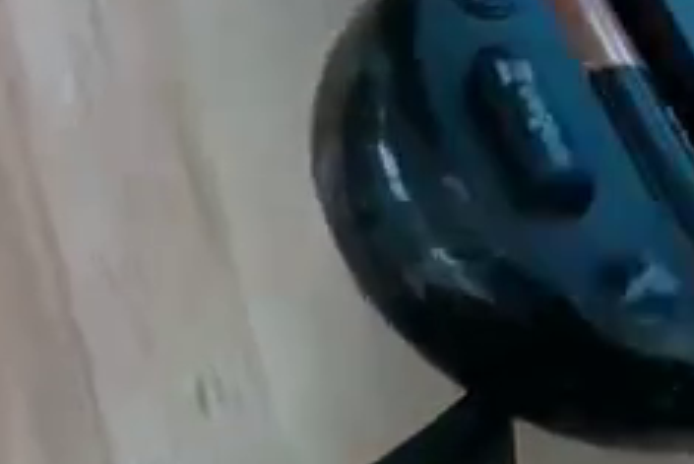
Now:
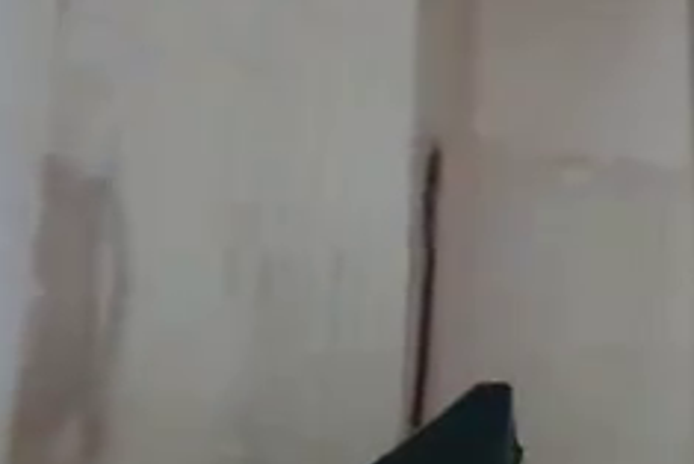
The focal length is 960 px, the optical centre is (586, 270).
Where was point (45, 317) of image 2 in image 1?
out of view
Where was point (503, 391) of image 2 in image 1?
on the gripper
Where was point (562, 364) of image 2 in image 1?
out of view
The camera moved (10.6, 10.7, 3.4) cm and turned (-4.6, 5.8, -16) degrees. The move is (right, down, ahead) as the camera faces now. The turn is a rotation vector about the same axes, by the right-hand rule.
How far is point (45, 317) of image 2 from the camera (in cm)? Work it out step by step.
Match in image 1: out of view, so can't triangulate
Estimated depth ≈ 11.1 cm
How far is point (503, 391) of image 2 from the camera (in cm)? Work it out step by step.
Match in image 1: it moves with the camera, so can't triangulate
Estimated depth ≈ 10.5 cm
